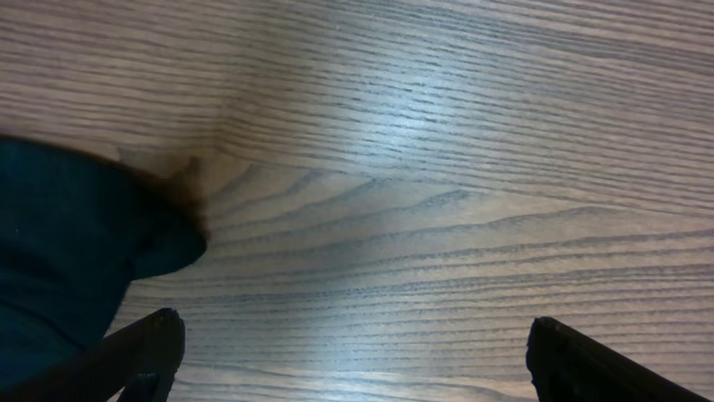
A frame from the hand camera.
1. Estimate how far from the lens the spot at pixel (x=131, y=384) is.
Options: 1.4 inches | 0.7 inches | 3.0 inches
3.0 inches
2. From the spot at pixel (x=568, y=309), how far is the spot at pixel (x=131, y=384)?
Options: 5.1 inches | 9.3 inches | 2.8 inches
9.3 inches
3. Tell me how far into the scene the spot at pixel (x=568, y=309) sits, measured from the camera.
Options: 8.9 inches | 18.1 inches | 2.2 inches | 4.4 inches
8.9 inches
4. How far away from the viewer does the spot at pixel (x=269, y=381) sit?
Options: 8.6 inches | 17.9 inches | 37.2 inches
8.6 inches
